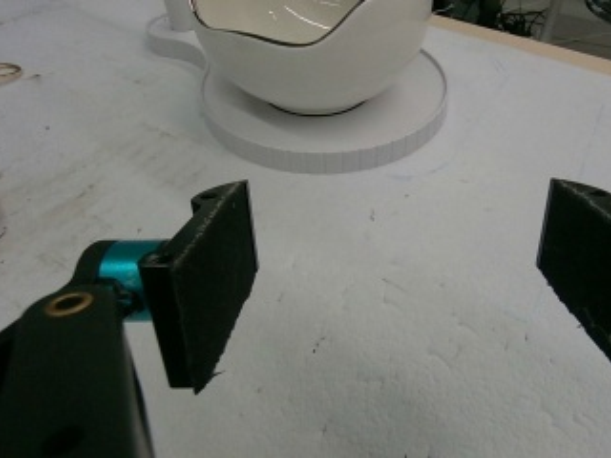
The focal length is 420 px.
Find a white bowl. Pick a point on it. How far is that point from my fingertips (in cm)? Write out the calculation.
Where the fingertips would meet: pixel (396, 252), depth ~ 11.2 cm
White bowl: pixel (312, 52), depth ~ 19.6 cm
Ahead = object depth - fingertip depth = 19.6 - 11.2 = 8.4 cm
Right of the fingertips ~ -3.3 cm
Down from the fingertips ~ -9.0 cm
Distance = sqrt(ahead**2 + right**2 + down**2) = sqrt(8.4**2 + (-3.3)**2 + (-9.0)**2) = 12.7 cm
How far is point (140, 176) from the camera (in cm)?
23.2
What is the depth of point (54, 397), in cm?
5.1
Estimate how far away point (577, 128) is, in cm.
27.3
